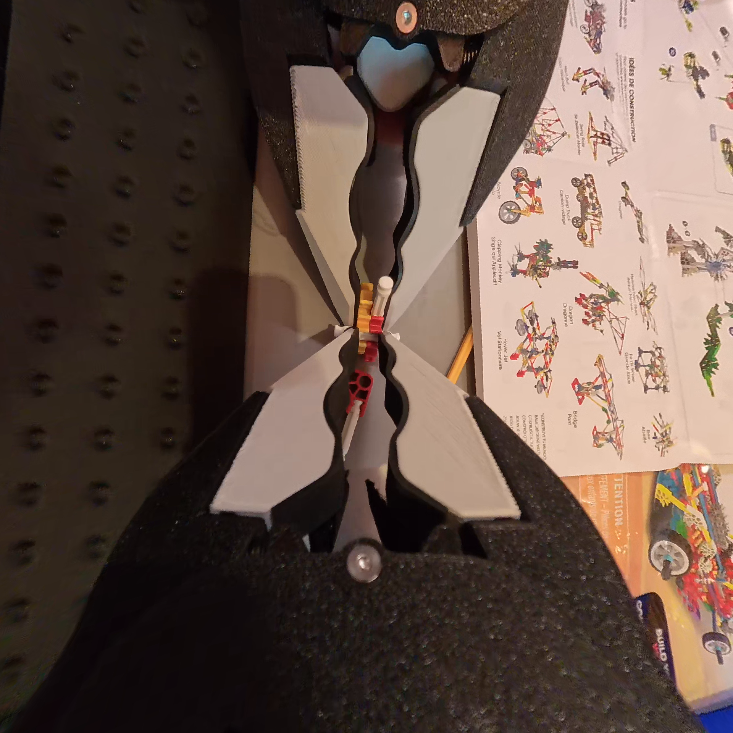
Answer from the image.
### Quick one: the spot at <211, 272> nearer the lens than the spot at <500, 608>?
No.

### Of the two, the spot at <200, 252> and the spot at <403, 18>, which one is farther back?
spot at <200, 252>

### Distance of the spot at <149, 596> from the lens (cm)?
5.0

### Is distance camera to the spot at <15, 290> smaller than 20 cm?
Yes.

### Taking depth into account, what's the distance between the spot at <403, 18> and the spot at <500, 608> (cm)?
13.6

